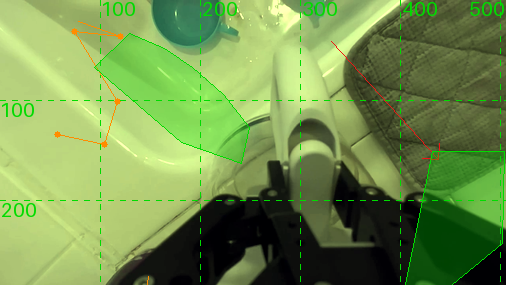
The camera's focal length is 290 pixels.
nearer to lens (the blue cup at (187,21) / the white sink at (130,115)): white sink
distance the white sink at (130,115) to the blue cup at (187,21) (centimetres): 18.3
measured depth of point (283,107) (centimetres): 16.7
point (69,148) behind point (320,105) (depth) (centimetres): 16.5
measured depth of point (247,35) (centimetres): 45.6
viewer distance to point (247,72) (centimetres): 46.9
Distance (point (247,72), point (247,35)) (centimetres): 5.5
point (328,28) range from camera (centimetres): 42.8
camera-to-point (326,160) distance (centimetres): 14.5
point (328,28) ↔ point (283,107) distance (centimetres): 31.3
